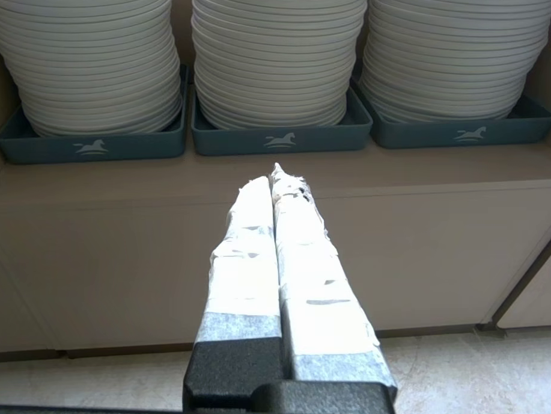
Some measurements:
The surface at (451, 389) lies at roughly 74cm from the camera.
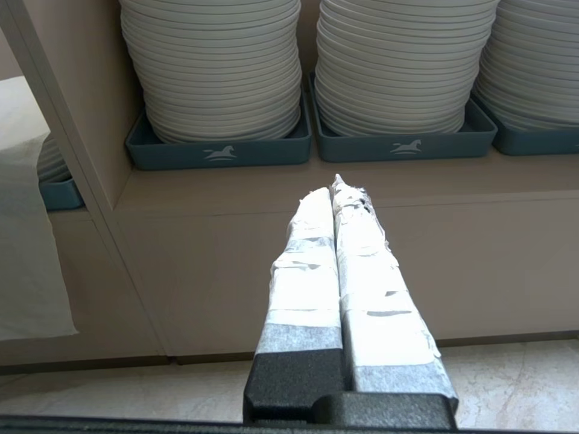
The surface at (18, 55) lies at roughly 37cm from the camera.
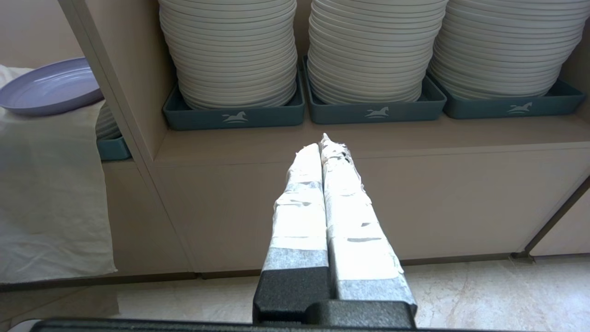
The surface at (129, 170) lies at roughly 50cm from the camera.
